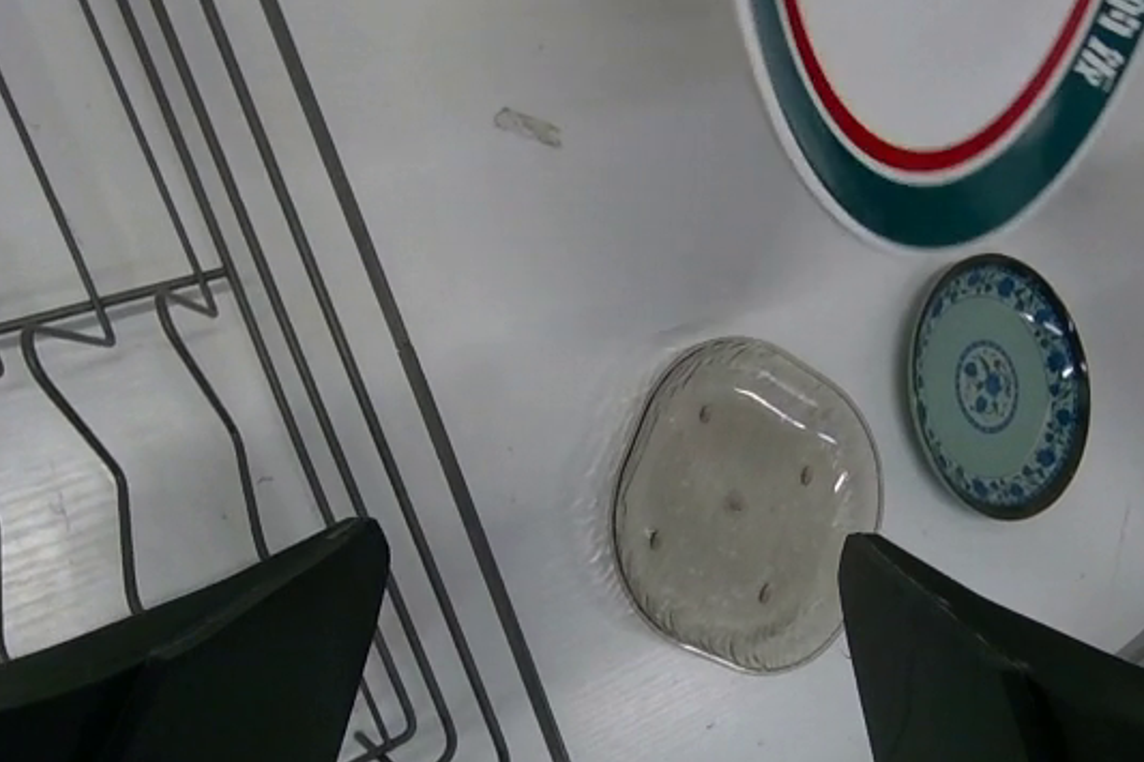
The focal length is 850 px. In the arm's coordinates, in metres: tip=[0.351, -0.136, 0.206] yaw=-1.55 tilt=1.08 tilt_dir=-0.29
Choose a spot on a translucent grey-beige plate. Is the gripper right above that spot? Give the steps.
Translucent grey-beige plate: pixel (750, 475)
Spot straight below the gripper: (377, 546)
Gap right in the image ≈ 0.171 m
Gap up in the image ≈ 0.034 m
Image right, in the arm's axes = (cos(yaw), sin(yaw)) = (cos(-1.55), sin(-1.55)) = (0.021, -1.000)
Image up, in the arm's axes = (-sin(yaw), cos(yaw)) = (1.000, 0.021)
Move = gap right × image right + gap up × image up = 0.171 × (0.021, -1.000) + 0.034 × (1.000, 0.021) = (0.038, -0.170) m
Goal = tip + move = (0.351, -0.136) + (0.038, -0.170) = (0.389, -0.306) m
Length of the move = √(0.038² + (-0.170)²) = 0.174 m
Lined up (within 0.02 m)? 0.174 ≥ 0.02, so no
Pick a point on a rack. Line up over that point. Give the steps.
Rack: pixel (252, 290)
Spot straight below the gripper: (377, 546)
Gap right in the image ≈ -0.049 m
Gap up in the image ≈ 0.091 m
Image right, in the arm's axes = (cos(yaw), sin(yaw)) = (cos(-1.55), sin(-1.55)) = (0.021, -1.000)
Image up, in the arm's axes = (-sin(yaw), cos(yaw)) = (1.000, 0.021)
Move = gap right × image right + gap up × image up = -0.049 × (0.021, -1.000) + 0.091 × (1.000, 0.021) = (0.090, 0.051) m
Goal = tip + move = (0.351, -0.136) + (0.090, 0.051) = (0.441, -0.085) m
Length of the move = √(0.090² + 0.051²) = 0.103 m
Lined up to begin with (within 0.02 m)? 0.103 ≥ 0.02, so no
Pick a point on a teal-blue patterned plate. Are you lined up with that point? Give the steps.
Teal-blue patterned plate: pixel (996, 357)
Spot straight below the gripper: (377, 546)
Gap right in the image ≈ 0.344 m
Gap up in the image ≈ 0.112 m
Image right, in the arm's axes = (cos(yaw), sin(yaw)) = (cos(-1.55), sin(-1.55)) = (0.021, -1.000)
Image up, in the arm's axes = (-sin(yaw), cos(yaw)) = (1.000, 0.021)
Move = gap right × image right + gap up × image up = 0.344 × (0.021, -1.000) + 0.112 × (1.000, 0.021) = (0.119, -0.342) m
Goal = tip + move = (0.351, -0.136) + (0.119, -0.342) = (0.470, -0.478) m
Length of the move = √(0.119² + (-0.342)²) = 0.362 m
Lined up (within 0.02 m)? 0.362 ≥ 0.02, so no
